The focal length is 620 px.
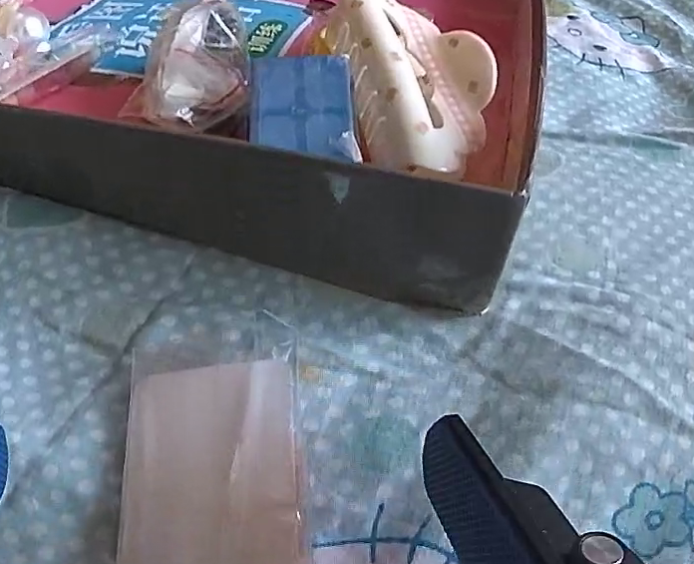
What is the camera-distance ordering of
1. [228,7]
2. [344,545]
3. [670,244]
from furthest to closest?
[228,7] → [670,244] → [344,545]

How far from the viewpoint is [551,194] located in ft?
0.64

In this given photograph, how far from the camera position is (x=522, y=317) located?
0.16 m

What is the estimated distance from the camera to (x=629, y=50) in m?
0.27

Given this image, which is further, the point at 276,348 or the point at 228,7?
the point at 228,7

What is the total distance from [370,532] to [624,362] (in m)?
0.08

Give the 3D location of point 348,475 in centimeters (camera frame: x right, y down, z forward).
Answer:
(0.2, 4.5, 13.9)

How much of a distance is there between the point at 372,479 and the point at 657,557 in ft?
0.24

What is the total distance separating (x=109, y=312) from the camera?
0.16 meters

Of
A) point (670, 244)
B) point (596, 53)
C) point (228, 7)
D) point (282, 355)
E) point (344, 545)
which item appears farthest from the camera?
point (596, 53)

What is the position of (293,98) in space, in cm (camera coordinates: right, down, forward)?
(-1.4, -5.1, 16.4)

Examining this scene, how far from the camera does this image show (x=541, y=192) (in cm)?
19.6

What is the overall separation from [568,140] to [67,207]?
180 millimetres

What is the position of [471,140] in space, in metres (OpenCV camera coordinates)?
(0.036, -0.040, 0.170)

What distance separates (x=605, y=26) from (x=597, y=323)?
20.7cm

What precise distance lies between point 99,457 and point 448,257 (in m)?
0.10

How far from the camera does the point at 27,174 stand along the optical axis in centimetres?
17.4

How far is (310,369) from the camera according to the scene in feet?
0.51

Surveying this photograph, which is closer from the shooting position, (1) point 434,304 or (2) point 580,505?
(2) point 580,505

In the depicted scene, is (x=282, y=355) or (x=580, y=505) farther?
(x=282, y=355)

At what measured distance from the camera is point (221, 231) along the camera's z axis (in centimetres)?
16.9

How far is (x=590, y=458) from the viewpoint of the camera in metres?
0.14

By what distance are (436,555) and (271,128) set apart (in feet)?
0.38
